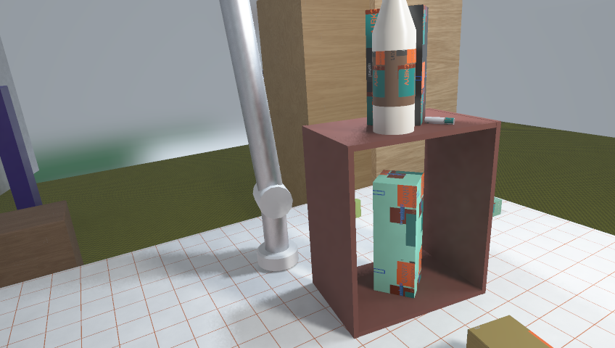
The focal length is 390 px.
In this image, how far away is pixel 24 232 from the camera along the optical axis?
118.6 cm

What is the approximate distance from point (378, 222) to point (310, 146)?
0.172 meters

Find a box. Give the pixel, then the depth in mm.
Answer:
(397,231), 651 mm

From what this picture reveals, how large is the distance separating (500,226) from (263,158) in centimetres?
59.2

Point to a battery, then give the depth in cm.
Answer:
(439, 120), 60.0 cm

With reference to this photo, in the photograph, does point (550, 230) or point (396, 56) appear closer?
point (396, 56)

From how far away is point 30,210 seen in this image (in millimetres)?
1330

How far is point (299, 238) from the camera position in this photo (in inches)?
36.89

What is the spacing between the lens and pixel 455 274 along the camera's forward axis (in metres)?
0.739

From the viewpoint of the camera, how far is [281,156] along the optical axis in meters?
2.128

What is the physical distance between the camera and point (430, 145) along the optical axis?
75.2 centimetres

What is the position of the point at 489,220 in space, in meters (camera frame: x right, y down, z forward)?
(0.300, 0.076, 0.646)

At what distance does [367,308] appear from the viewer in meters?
0.661

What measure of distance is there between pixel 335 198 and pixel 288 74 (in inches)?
54.55

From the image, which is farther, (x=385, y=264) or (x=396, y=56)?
(x=385, y=264)

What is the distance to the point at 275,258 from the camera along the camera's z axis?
31.13 inches

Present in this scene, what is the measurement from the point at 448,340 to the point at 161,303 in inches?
19.77

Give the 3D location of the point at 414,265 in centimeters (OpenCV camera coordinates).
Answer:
(18.0, 15.4, 65.8)

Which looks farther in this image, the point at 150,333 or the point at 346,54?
the point at 346,54
